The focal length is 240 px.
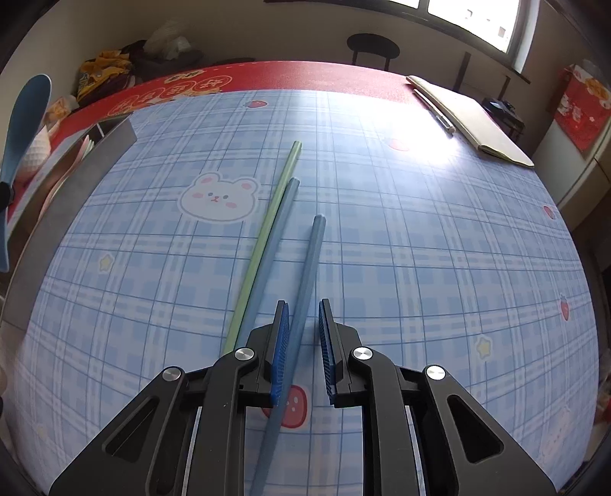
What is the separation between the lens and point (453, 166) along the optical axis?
0.685 ft

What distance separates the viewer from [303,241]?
0.502ft

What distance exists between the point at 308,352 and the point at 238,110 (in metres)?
0.277

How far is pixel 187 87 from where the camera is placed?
316mm

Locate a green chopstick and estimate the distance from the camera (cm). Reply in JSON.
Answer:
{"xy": [261, 236], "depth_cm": 14.8}

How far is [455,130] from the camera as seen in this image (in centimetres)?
25.9

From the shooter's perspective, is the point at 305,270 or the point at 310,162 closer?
the point at 305,270

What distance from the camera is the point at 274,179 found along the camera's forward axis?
7.16 inches

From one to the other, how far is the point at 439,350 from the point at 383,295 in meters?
0.051

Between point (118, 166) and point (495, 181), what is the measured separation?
1.482 ft

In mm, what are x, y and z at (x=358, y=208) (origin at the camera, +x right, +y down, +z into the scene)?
(42, -33, 169)

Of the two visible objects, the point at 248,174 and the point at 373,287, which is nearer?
the point at 373,287

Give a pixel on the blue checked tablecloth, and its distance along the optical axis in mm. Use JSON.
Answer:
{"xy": [420, 247], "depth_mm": 154}

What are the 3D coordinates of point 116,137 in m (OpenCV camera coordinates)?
(-0.215, -0.135, 0.185)

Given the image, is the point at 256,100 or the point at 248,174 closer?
the point at 248,174

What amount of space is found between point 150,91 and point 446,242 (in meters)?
0.575

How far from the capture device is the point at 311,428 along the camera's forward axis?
0.318 ft

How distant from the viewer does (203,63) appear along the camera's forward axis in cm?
81.2

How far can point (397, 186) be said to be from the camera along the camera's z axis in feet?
0.604
